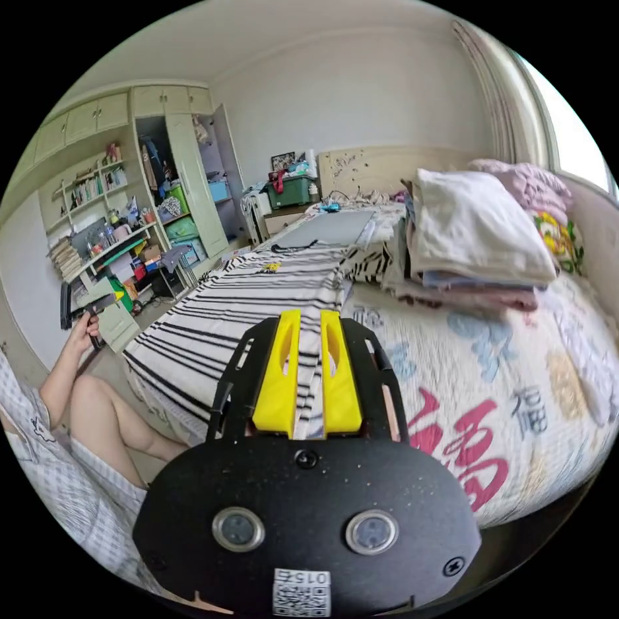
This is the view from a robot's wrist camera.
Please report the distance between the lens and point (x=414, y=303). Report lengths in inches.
Maybe 18.0in.
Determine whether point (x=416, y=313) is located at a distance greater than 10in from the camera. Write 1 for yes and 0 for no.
1
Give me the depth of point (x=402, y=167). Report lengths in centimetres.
That's 173.2cm.
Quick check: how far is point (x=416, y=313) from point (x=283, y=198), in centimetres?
Roughly 237.7cm in a straight line.
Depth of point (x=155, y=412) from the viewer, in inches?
That's 16.0in.
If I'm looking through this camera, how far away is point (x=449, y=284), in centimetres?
Approximately 35.3cm.
